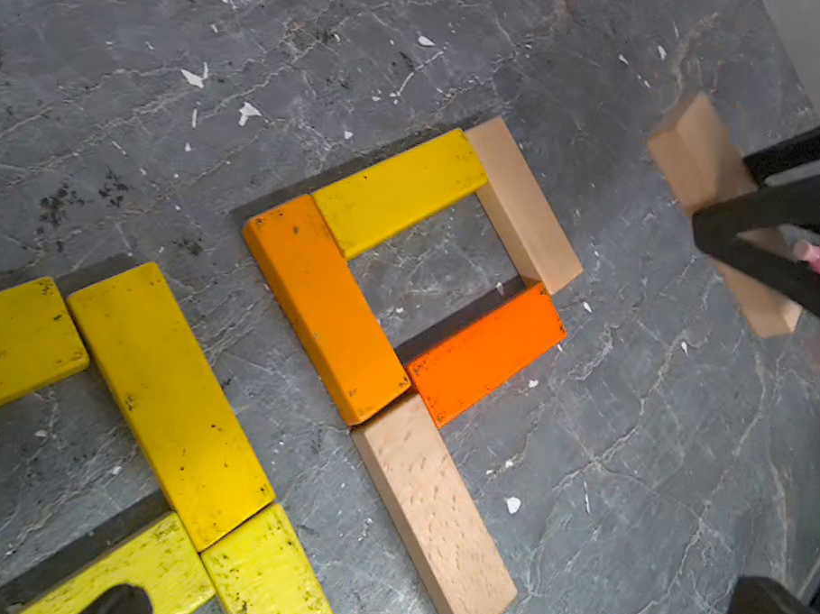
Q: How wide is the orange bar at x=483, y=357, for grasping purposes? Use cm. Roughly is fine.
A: Around 3 cm.
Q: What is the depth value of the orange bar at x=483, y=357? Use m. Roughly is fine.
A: Around 0.27 m.
